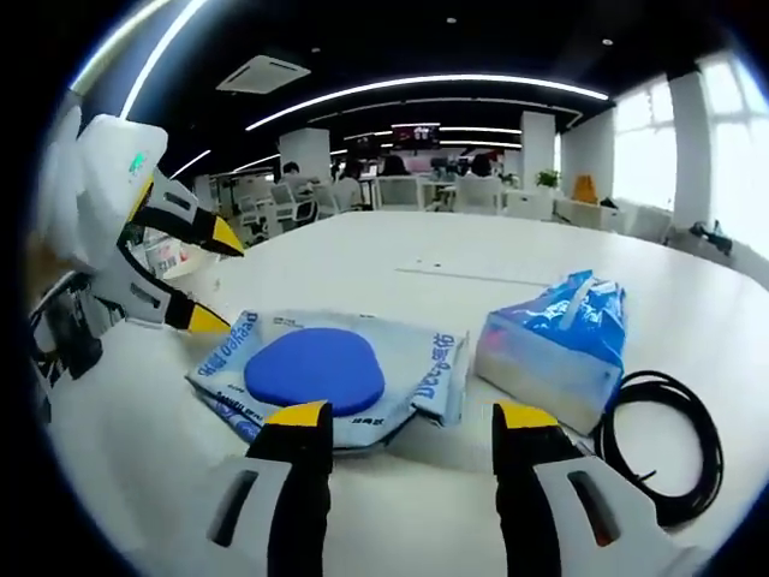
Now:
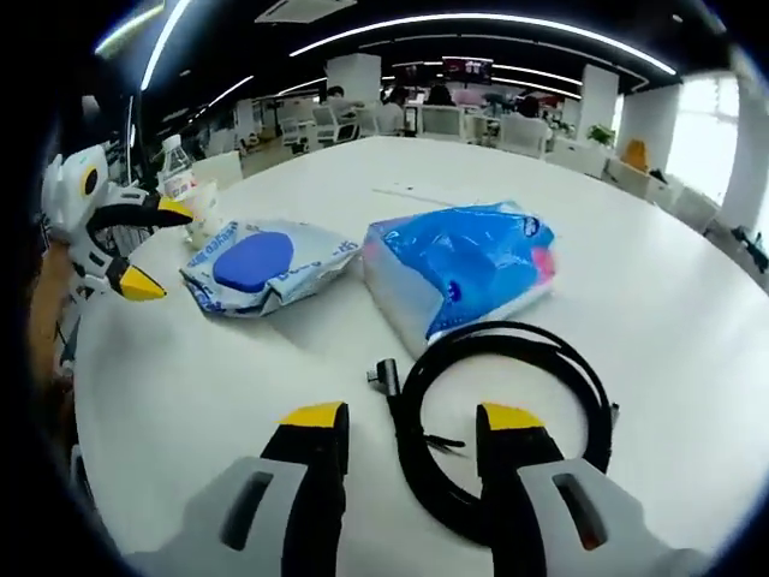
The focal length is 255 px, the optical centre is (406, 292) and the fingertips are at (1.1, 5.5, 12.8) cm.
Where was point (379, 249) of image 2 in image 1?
[515, 338]
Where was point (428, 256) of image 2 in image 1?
[597, 337]
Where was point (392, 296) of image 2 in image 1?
[546, 385]
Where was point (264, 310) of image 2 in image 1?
[394, 438]
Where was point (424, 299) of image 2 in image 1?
[594, 377]
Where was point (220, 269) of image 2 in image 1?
[259, 381]
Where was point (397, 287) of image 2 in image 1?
[555, 375]
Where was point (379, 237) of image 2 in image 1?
[516, 325]
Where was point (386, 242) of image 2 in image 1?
[532, 329]
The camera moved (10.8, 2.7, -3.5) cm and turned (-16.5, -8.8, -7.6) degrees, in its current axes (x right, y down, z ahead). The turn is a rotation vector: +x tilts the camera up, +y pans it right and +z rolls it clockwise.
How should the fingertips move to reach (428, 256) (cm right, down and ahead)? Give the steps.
In image 1: (597, 337)
Lens distortion: too large to triangulate
Depth: about 14.1 cm
Right of the camera = (x - centre x) * depth / focal length = (428 - 406) * 14.1 / 255 = 1.2 cm
Down from the camera = (y - centre y) * depth / focal length = (256 - 292) * 14.1 / 255 = -2.0 cm
From the fingertips = (right, down, depth) - fingertips = (1.2, -2.0, 14.1) - (1.1, 5.5, 12.8) = (0.1, -7.5, 1.3) cm
Would the fingertips close on that exact spot? no
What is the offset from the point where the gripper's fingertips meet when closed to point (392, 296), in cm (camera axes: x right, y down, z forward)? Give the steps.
In image 1: (546, 385)
Lens distortion: too large to triangulate
Depth: about 16.1 cm
Right of the camera = (x - centre x) * depth / focal length = (392 - 406) * 16.1 / 255 = -0.9 cm
Down from the camera = (y - centre y) * depth / focal length = (296 - 292) * 16.1 / 255 = 0.3 cm
From the fingertips = (right, down, depth) - fingertips = (-0.9, 0.3, 16.1) - (1.1, 5.5, 12.8) = (-2.0, -5.2, 3.3) cm
Would the fingertips close on that exact spot? no
